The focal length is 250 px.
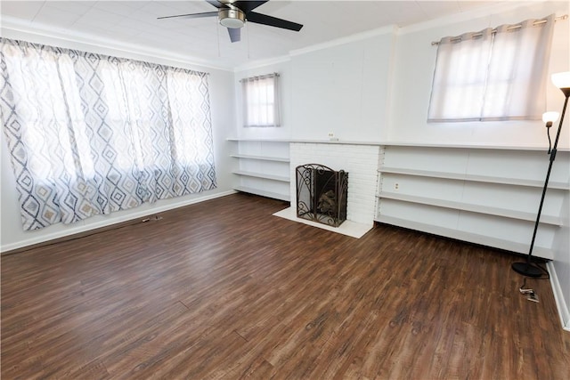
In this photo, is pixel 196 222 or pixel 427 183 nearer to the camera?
pixel 427 183

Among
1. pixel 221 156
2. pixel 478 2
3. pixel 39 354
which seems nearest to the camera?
pixel 39 354

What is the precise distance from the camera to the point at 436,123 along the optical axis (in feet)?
10.5

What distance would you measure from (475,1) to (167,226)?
4667mm

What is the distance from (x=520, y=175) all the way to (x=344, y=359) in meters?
2.80

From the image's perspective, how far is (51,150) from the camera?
10.7 feet

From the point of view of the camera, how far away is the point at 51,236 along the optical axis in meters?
3.43

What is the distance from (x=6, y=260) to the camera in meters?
2.91

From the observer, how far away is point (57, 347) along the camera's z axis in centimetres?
174

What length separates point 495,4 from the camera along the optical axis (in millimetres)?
2646

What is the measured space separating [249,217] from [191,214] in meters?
1.07

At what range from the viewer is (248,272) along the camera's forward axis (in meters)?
2.60

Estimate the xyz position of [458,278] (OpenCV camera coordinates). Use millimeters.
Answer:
(1689, 860, 2463)

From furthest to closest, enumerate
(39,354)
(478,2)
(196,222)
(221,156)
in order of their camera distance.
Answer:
(221,156) → (196,222) → (478,2) → (39,354)

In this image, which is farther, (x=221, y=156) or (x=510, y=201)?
(x=221, y=156)

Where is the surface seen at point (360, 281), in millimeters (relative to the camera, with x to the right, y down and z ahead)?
(723, 881, 2426)

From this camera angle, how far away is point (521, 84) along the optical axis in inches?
103

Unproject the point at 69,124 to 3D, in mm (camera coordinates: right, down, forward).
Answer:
(-2855, -875, 3354)

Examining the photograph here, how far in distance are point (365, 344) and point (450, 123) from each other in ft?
9.01

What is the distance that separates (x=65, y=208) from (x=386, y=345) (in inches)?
164

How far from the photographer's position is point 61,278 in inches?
101

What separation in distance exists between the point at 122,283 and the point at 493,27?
15.3ft

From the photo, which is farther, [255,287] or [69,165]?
[69,165]
